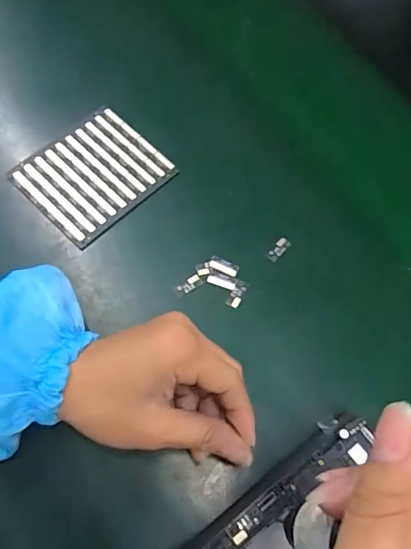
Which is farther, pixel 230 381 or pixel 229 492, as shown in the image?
pixel 229 492

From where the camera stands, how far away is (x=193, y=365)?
24.0 cm

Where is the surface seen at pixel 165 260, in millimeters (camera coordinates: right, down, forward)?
(-29, -10, 335)

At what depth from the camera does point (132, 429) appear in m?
0.239

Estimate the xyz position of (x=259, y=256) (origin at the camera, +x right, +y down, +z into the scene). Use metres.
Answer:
(0.039, -0.013, 0.340)

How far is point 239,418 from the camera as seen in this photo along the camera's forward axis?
9.94 inches

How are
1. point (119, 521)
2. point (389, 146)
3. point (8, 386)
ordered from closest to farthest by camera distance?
point (8, 386)
point (119, 521)
point (389, 146)

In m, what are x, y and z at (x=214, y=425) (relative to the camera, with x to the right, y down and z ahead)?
(0.005, 0.082, 0.251)

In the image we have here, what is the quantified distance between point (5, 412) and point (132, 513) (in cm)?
10.3

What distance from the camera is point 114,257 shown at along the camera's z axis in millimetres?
334

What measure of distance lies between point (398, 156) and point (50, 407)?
0.344m

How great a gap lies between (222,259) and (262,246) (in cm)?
3.2

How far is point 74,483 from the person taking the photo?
27.9cm

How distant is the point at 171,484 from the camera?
28.1cm

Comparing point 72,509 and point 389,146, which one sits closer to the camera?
point 72,509

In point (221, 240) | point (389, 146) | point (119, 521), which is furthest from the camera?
point (389, 146)

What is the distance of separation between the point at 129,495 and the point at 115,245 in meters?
0.167

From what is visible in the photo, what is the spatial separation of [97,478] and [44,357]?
92mm

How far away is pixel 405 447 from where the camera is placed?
0.431 ft

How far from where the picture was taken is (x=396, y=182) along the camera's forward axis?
1.387ft

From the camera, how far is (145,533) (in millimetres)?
268

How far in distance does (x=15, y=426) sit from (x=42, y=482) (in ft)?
0.207

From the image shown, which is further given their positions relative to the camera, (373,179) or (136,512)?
(373,179)
